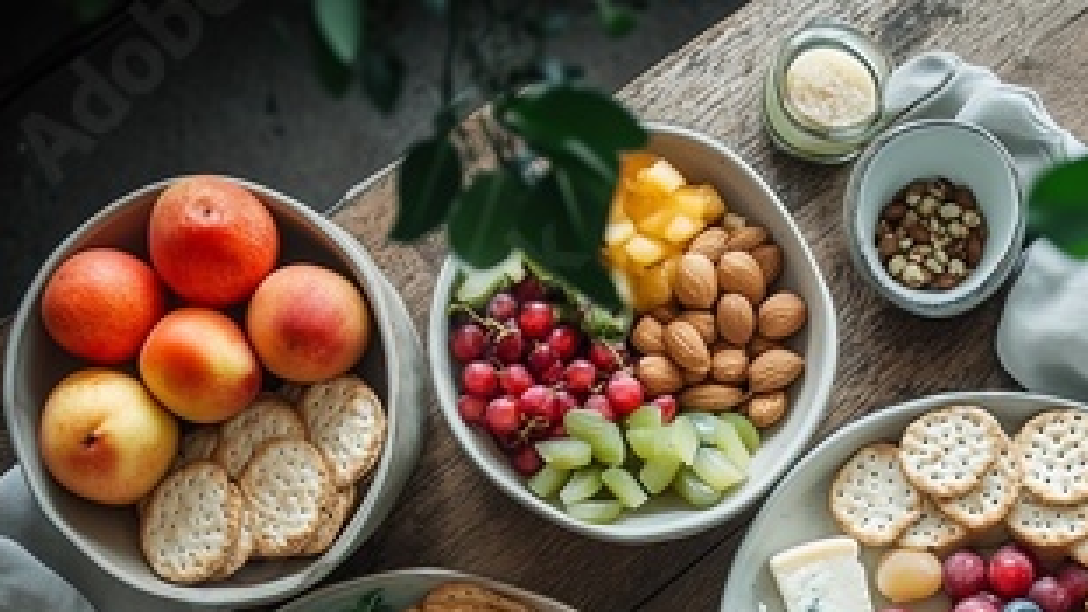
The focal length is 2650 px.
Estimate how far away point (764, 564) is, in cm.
122.2
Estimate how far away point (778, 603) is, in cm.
122.5
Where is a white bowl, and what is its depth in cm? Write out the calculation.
Pixel: (774, 438)
Endpoints: (523, 505), (806, 243)
Size in pixels = √((806 - 523)² + (505 - 243)²) = 386 px
Physical size ≈ 17.3 cm
Distance = focal length × physical size / size in pixels = 2650 × 17.3 / 386 = 118.8 cm
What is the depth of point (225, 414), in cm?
116.1
